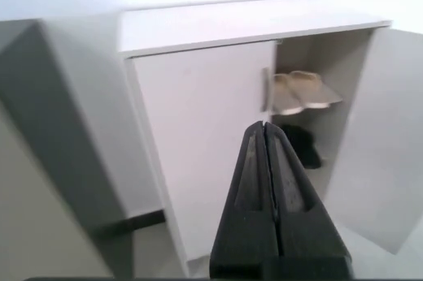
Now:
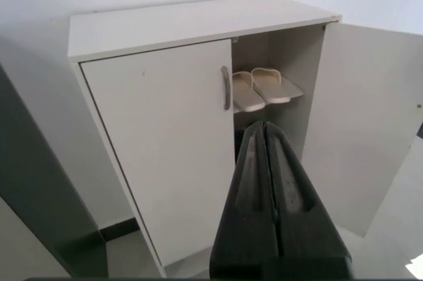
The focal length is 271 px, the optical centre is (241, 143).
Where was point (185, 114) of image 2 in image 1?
[222, 113]
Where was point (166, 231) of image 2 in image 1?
[193, 226]
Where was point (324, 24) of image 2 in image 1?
[372, 29]
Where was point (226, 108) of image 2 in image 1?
[263, 110]
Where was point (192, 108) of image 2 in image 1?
[230, 107]
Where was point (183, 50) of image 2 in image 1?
[227, 50]
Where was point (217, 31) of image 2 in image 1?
[262, 32]
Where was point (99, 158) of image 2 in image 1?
[135, 149]
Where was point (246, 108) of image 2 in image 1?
[283, 111]
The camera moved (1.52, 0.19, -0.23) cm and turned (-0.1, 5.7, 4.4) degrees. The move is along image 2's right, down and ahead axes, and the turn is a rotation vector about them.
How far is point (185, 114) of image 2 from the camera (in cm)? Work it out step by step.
Match in image 1: (222, 113)
Lens distortion: small
Without the rotation = (222, 113) rotated by (0.1, -5.7, -4.4) degrees = (192, 115)
Shift in x = 192 - 185 = 7 px, too small to triangulate
Depth by eye ≈ 49.8 cm
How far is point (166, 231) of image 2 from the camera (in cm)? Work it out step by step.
Match in image 1: (193, 226)
Lens distortion: small
Without the rotation = (193, 226) rotated by (0.1, -5.7, -4.4) degrees = (171, 232)
Shift in x = 171 - 166 = 5 px, too small to triangulate
Depth by eye ≈ 67.6 cm
